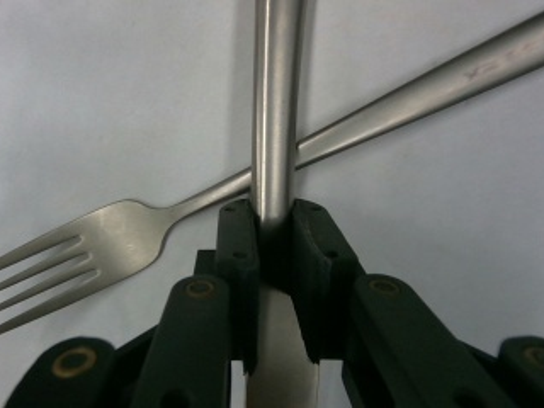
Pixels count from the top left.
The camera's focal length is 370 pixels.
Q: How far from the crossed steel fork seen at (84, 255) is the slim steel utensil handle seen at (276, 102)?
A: A straight line from the slim steel utensil handle seen at (276, 102) to the crossed steel fork seen at (84, 255) would be 7.7cm long.
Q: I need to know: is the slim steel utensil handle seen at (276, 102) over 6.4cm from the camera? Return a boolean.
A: True
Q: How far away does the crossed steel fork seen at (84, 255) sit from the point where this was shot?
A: The estimated depth of the crossed steel fork seen at (84, 255) from the camera is 11.3cm.
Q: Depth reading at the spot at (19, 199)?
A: Relative to the camera, the spot at (19, 199) sits at a depth of 11.3cm.
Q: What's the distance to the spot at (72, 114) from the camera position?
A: The distance from the camera to the spot at (72, 114) is 11.0cm.
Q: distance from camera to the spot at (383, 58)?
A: The camera is separated from the spot at (383, 58) by 10.7cm.
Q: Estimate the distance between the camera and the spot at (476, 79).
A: The depth at the spot at (476, 79) is 10.5cm.
